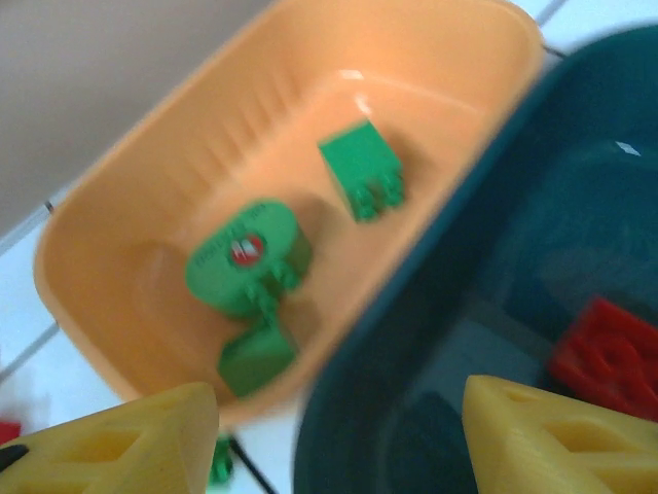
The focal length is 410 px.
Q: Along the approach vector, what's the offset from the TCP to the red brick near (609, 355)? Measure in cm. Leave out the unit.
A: 4.7
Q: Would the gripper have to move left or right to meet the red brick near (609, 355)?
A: right
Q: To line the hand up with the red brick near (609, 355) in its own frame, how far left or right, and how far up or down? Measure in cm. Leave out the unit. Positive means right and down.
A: 10.0, 2.7
